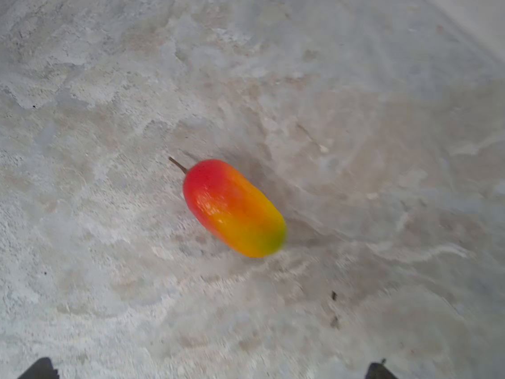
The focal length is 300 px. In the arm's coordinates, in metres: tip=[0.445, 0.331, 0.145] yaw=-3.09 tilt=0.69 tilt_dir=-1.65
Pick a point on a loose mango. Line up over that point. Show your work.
Loose mango: pixel (233, 207)
Going straight down, the gripper lands at: (203, 314)
Gap right in the image ~ 0.017 m
Gap up in the image ~ 0.065 m
Image right, in the arm's axes = (cos(yaw), sin(yaw)) = (cos(-3.09), sin(-3.09)) = (-0.999, -0.052)
Image up, in the arm's axes = (-sin(yaw), cos(yaw)) = (0.052, -0.999)
Move = gap right * image right + gap up * image up = 0.017 * (-0.999, -0.052) + 0.065 * (0.052, -0.999) = (-0.014, -0.066) m
Target = tip + move = (0.445, 0.331) + (-0.014, -0.066) = (0.431, 0.265) m
Length of the move = sqrt((-0.014)**2 + (-0.066)**2) = 0.067 m
Already lined up (within 0.02 m)? 0.067 >= 0.02, so no
